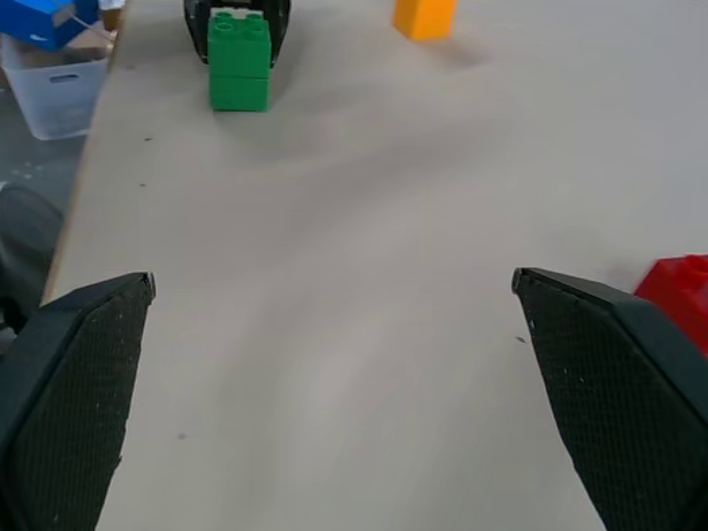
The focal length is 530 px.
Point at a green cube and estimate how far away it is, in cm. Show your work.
Pixel: (237, 43)
Edge pixels: (209, 45), (269, 45)
Size in the image = 269 - 209 = 60 px
Real size ≈ 3.0 cm
Depth = focal length × real size / size in the image = 530 × 3.0 / 60 = 26.5 cm
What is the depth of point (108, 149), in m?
0.265
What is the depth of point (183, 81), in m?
0.317
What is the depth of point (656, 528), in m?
0.064
